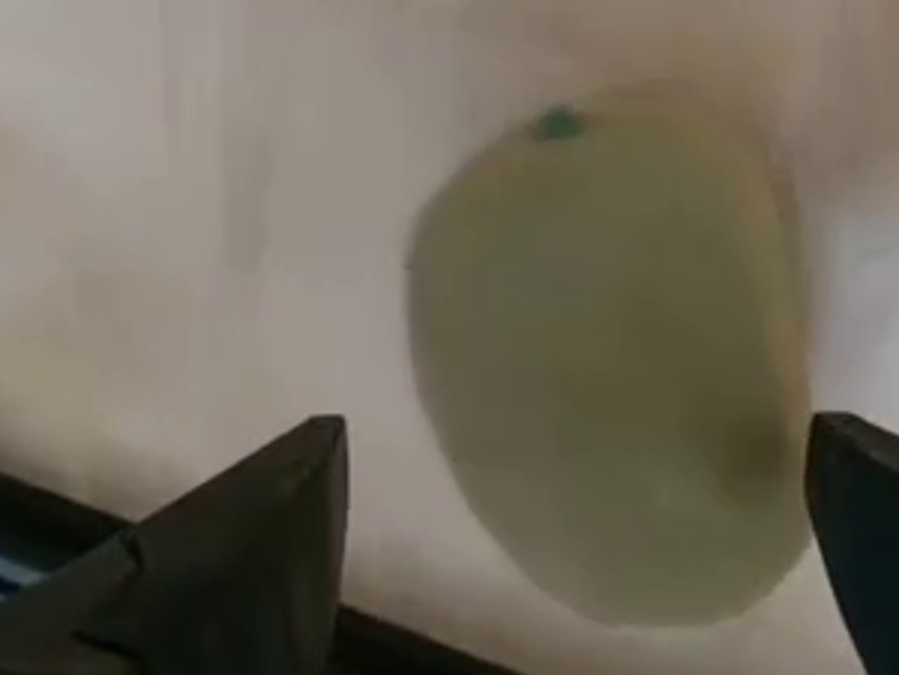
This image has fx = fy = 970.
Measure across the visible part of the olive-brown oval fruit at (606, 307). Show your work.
True size: about 7.3 cm
Endpoints: (606, 91), (606, 622)
Size in the image = 622 - 91 = 531 px
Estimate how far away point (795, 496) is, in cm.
12.0
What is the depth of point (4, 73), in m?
0.169
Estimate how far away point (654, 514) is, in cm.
12.2
